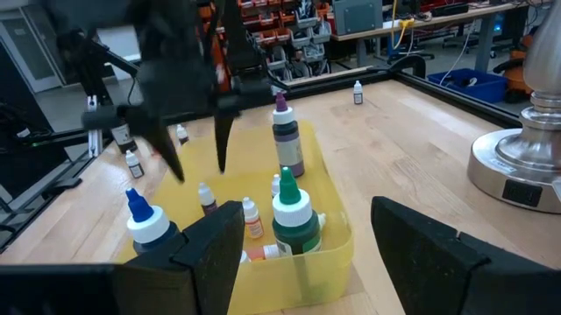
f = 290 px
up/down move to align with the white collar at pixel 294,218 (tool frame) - down 5.0 cm
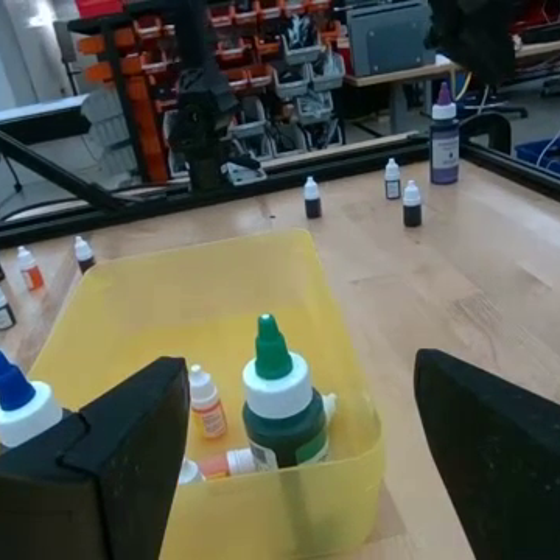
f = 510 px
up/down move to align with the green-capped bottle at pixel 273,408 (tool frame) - down 5.8 cm
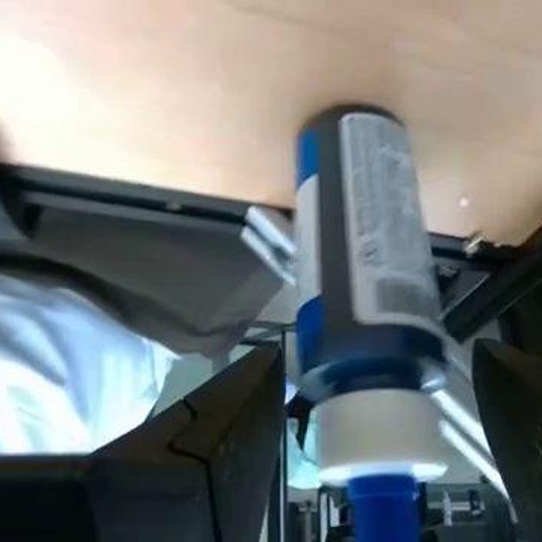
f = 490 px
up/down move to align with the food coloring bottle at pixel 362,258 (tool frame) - up 2.1 cm
